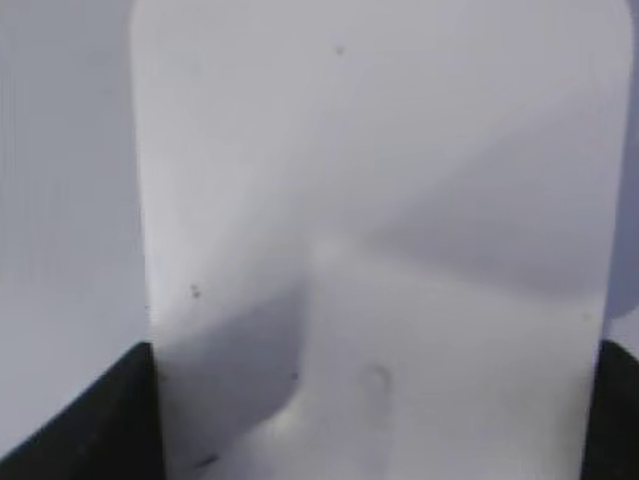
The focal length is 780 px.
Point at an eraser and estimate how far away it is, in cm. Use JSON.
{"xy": [375, 240], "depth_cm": 10.1}
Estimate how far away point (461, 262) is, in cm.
10.2
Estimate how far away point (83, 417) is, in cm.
9.3
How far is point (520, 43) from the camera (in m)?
0.096
